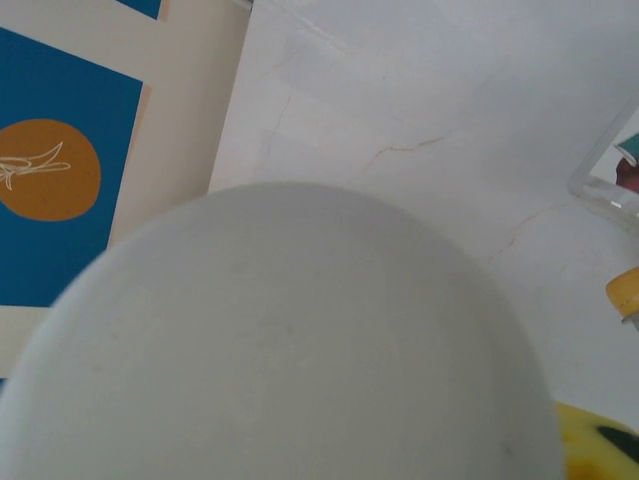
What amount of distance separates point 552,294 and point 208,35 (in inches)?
28.48

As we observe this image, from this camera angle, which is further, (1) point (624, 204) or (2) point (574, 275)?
(2) point (574, 275)

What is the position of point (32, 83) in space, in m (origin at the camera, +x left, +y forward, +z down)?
(0.428, 0.583, -0.235)

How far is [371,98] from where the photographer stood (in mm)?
400

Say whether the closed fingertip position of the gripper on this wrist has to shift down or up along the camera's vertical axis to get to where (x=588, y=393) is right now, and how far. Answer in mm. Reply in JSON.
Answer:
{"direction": "down", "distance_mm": 53}

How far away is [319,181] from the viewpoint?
447mm

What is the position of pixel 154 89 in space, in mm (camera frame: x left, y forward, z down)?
(287, 685, -264)

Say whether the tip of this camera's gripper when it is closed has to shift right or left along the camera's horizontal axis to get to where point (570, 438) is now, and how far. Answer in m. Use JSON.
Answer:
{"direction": "right", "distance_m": 0.040}

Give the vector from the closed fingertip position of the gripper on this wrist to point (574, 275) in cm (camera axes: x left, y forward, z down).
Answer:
(-15.3, 14.0, -1.2)

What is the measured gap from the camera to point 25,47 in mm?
571

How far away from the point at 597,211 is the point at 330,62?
342mm

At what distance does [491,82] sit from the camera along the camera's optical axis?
0.977ft

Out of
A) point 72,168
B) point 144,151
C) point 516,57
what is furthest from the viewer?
point 144,151

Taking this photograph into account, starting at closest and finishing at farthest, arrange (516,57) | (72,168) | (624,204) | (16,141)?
(624,204) → (516,57) → (16,141) → (72,168)

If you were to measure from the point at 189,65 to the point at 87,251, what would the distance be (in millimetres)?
376

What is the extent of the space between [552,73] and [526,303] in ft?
0.511

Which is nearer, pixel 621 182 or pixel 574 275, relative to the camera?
pixel 621 182

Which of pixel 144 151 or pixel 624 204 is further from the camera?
pixel 144 151

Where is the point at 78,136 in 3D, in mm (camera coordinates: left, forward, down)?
(387, 629, -167)

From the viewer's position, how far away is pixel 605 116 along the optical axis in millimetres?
235

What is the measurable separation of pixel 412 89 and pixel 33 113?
570 millimetres

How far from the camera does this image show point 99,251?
2.221ft

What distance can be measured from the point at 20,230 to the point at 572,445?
2.432 ft

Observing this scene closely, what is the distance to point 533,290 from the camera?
251mm

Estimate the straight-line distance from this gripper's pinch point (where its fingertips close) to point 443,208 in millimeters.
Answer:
248

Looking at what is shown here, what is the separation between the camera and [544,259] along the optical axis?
249 mm

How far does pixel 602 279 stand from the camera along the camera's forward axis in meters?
0.223
